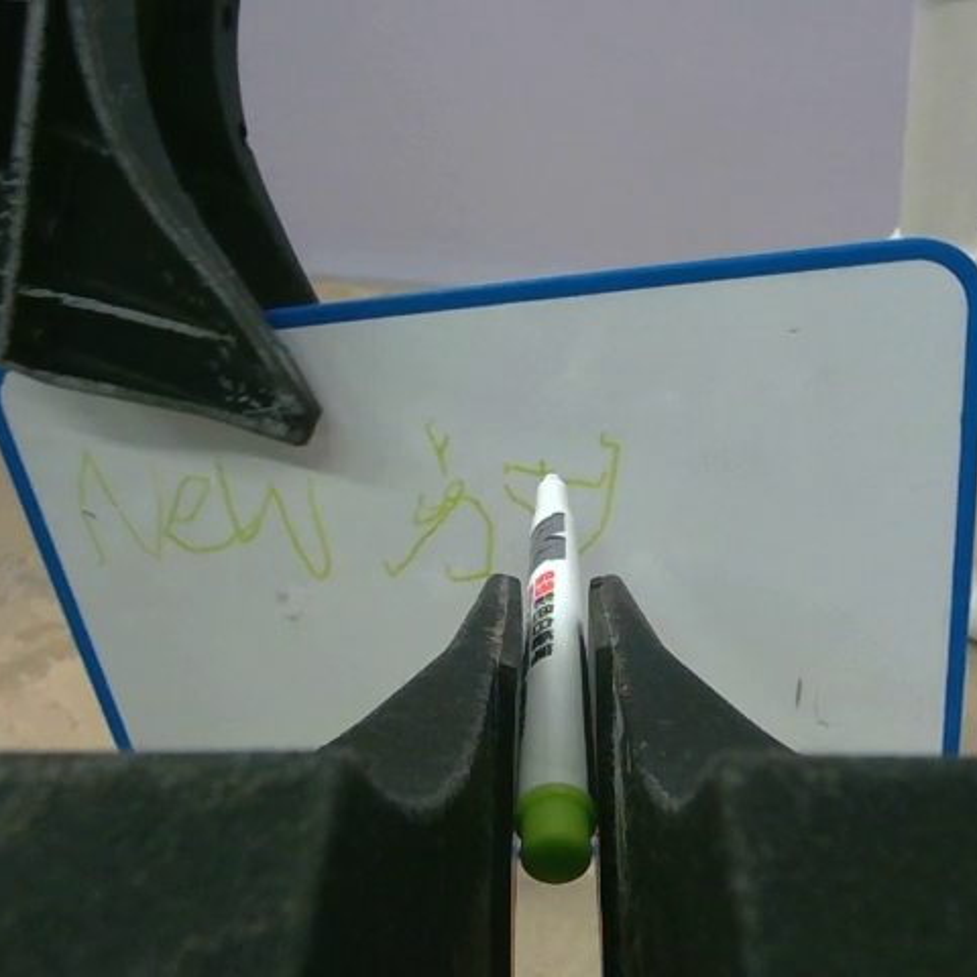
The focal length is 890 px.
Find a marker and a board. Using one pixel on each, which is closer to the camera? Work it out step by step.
Marker: pixel (554, 802), depth ≈ 10.2 cm
Board: pixel (739, 395), depth ≈ 25.3 cm
Comparison: 10.2 < 25.3
Closer to the camera: marker
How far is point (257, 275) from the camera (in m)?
0.27
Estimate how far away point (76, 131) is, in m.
0.20
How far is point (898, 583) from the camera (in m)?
0.28
